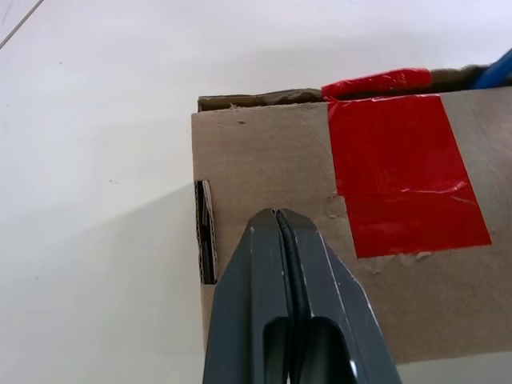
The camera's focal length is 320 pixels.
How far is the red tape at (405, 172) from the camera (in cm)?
11.6
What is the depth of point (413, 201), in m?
0.11
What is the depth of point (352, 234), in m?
0.10
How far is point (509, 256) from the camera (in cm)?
10.0
